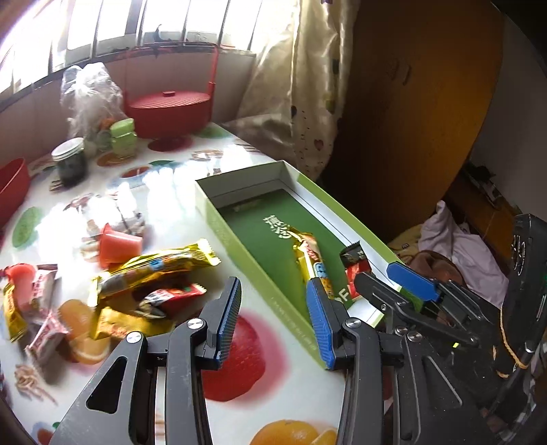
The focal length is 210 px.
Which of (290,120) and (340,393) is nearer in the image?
(340,393)

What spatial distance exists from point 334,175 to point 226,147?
731mm

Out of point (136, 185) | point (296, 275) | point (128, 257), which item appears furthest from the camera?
point (136, 185)

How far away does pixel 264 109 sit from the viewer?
27.19 inches

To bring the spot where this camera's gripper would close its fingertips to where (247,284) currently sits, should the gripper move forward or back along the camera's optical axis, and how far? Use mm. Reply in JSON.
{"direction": "forward", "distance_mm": 68}

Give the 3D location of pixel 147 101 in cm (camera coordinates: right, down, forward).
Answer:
(-28.6, -29.7, 35.6)

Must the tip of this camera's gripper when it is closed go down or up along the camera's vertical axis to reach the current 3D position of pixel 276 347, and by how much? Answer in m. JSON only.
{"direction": "down", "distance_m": 0.067}

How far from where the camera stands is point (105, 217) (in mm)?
209

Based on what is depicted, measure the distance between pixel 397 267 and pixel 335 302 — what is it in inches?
4.65

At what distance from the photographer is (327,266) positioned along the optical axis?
0.763ft

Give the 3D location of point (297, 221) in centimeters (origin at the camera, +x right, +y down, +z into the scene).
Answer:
(3.5, -1.0, 27.3)

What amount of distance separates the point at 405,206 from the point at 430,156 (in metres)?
0.266

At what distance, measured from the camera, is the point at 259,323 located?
17.4 cm

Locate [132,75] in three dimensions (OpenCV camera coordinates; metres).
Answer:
(-0.381, -0.424, 0.361)

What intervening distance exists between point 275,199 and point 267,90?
0.590 m

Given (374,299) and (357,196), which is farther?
(357,196)

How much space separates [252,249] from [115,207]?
7.73 inches

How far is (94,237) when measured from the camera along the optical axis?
186mm

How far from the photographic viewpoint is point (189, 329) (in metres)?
0.073

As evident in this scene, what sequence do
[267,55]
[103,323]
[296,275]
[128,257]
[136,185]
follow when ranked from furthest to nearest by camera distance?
[267,55], [136,185], [296,275], [128,257], [103,323]

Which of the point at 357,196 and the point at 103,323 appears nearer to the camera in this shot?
the point at 103,323

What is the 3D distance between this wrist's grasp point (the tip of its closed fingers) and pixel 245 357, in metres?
0.076

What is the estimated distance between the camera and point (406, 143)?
0.694 metres

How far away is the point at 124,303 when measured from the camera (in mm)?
148

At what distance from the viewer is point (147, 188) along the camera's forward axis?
0.263m

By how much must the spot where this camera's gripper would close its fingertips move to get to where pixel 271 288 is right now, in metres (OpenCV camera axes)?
(0.000, 0.013, 0.037)

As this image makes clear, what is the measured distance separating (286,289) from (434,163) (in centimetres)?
86.1
